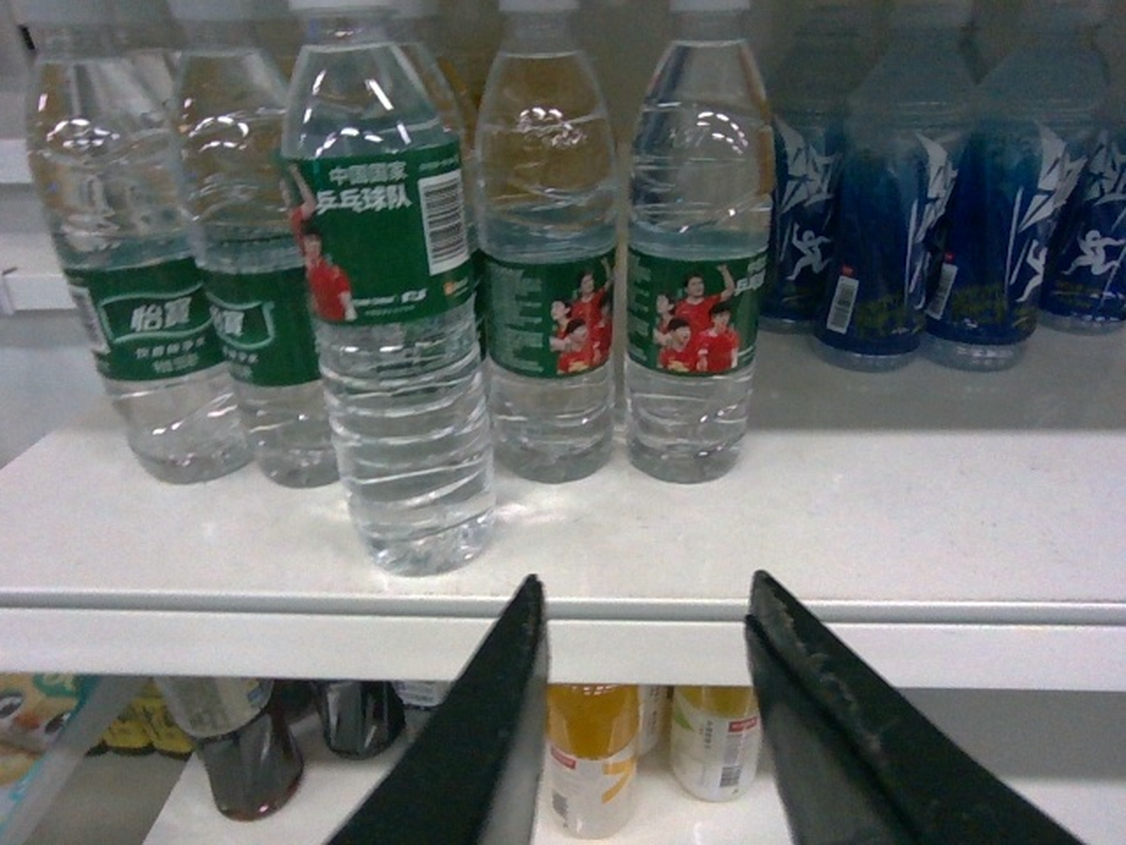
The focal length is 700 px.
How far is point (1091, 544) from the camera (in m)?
0.314
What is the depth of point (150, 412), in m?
0.338
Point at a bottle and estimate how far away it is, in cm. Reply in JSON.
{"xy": [370, 148], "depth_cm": 21.1}
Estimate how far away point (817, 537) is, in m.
0.322
